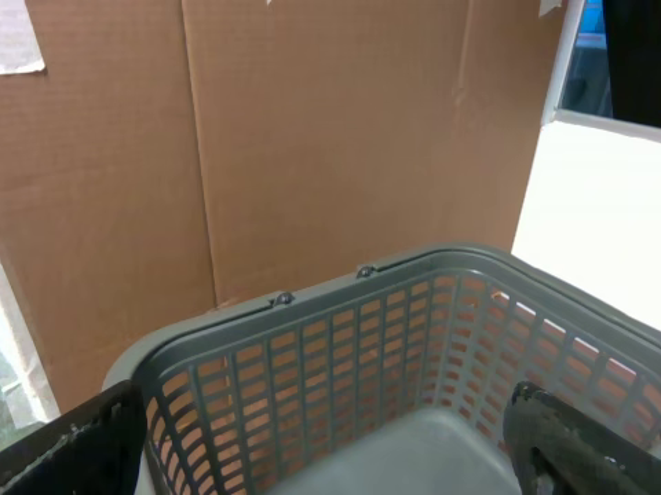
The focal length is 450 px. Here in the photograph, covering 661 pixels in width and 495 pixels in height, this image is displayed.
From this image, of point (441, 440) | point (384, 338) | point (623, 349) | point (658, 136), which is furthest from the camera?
point (658, 136)

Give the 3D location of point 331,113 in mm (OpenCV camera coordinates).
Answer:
(0, -156, 520)

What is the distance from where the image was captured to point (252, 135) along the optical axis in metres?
0.477

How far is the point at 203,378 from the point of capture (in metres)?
0.386

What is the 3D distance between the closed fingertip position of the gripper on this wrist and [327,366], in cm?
38.1

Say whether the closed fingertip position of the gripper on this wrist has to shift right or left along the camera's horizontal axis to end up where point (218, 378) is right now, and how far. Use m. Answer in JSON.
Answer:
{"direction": "left", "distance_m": 0.098}

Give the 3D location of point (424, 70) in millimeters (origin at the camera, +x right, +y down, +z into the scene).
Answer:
(120, -226, 572)

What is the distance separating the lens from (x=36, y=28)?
1.114ft

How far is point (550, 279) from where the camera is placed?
0.461 m

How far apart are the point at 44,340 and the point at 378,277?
0.345 metres

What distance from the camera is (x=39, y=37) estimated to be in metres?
0.343

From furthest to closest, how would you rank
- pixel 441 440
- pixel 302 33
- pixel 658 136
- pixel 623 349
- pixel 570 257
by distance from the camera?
pixel 570 257 → pixel 658 136 → pixel 441 440 → pixel 302 33 → pixel 623 349

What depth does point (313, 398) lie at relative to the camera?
48.3cm

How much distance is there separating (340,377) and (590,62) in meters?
0.644

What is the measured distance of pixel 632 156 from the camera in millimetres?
680

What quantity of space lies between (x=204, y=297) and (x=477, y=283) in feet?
1.044

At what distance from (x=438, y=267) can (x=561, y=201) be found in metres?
0.402

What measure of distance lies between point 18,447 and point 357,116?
1.699 ft

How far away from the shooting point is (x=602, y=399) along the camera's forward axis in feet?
1.415

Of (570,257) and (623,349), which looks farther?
(570,257)

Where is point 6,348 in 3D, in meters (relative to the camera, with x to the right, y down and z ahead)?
(-0.320, 0.100, 0.430)

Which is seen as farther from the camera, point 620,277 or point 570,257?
point 570,257

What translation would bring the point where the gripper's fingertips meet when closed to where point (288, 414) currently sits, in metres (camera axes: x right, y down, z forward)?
(-0.041, 0.138, 0.363)

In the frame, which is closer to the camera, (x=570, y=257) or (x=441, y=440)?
(x=441, y=440)

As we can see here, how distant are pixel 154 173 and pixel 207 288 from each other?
0.496 ft

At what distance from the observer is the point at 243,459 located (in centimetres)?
44.5

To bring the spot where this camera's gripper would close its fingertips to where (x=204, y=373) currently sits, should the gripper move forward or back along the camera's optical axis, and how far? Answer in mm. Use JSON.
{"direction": "forward", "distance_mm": 299}
